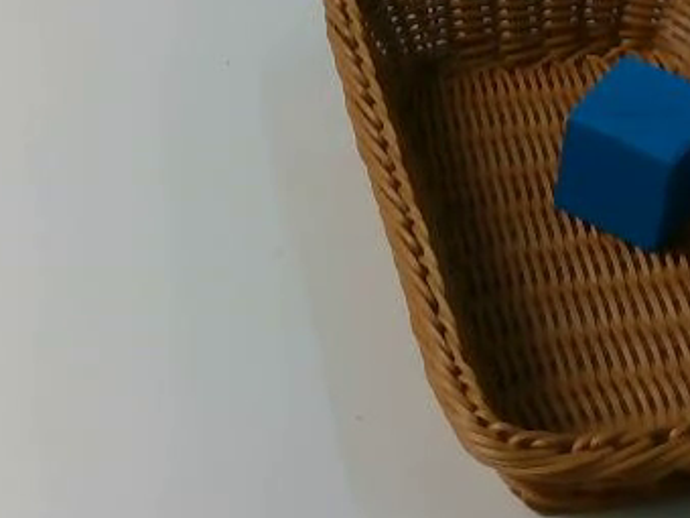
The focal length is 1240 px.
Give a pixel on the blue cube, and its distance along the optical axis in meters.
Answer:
[638, 151], 0.490 meters

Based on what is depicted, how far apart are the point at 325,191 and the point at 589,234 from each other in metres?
0.121

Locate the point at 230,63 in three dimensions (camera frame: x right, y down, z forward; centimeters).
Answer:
(-5.8, -9.9, 63.4)

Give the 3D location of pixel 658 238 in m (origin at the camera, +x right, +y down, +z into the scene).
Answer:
(0.130, -0.008, 0.516)

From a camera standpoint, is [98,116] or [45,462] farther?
[98,116]

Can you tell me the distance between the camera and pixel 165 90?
62.1cm

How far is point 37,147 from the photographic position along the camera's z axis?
0.594 metres

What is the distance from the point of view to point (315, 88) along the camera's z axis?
2.035ft

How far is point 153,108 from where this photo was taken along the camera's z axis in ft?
2.007

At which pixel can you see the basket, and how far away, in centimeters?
[396, 208], 46.7 centimeters

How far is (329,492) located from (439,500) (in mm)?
41

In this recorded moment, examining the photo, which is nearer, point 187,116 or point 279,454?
point 279,454

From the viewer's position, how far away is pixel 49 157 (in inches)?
23.19

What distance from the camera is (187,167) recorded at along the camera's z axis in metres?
0.583

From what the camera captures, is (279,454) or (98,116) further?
(98,116)

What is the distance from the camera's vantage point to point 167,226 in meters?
0.556

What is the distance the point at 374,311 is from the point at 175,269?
0.293 ft

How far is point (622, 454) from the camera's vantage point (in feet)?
1.280

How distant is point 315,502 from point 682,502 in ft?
0.443
